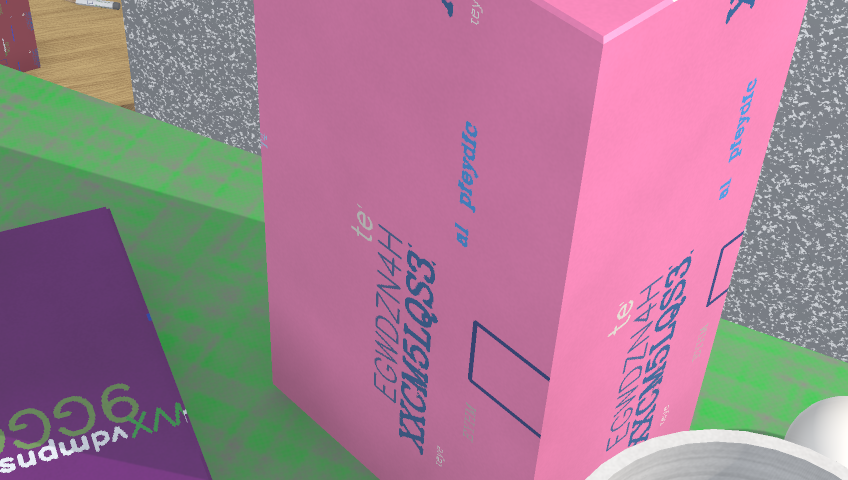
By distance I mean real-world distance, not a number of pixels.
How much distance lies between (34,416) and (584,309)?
149 mm

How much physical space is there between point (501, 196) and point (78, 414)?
0.460 feet

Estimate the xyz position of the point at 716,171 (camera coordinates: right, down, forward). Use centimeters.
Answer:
(6.0, -1.4, 29.3)

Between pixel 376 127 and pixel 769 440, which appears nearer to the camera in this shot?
pixel 769 440

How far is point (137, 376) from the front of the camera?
14.33 inches

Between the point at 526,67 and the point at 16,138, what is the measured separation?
0.263 m

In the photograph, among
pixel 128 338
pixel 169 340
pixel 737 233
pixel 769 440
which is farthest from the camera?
pixel 169 340

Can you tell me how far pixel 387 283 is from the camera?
1.050 ft

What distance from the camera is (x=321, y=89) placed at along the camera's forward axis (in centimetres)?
30.1

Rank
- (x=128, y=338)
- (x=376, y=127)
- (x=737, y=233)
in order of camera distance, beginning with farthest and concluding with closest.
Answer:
(x=128, y=338), (x=737, y=233), (x=376, y=127)

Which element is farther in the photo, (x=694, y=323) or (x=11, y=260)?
(x=11, y=260)

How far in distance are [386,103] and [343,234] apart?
0.156 ft

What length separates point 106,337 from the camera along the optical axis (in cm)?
37.3

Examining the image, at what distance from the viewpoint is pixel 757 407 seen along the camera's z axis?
0.396 meters

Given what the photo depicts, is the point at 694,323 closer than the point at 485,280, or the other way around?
the point at 485,280

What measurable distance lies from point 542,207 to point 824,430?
0.424 ft

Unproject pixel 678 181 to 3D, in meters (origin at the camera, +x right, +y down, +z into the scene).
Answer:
(0.050, -0.012, 0.282)

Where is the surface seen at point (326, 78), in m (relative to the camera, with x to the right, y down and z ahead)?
(-0.020, -0.034, 0.298)

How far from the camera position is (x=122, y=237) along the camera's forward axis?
433 millimetres

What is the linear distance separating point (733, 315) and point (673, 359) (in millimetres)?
249

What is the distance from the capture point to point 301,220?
336mm

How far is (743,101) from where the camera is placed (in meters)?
0.283

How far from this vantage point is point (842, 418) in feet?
1.158
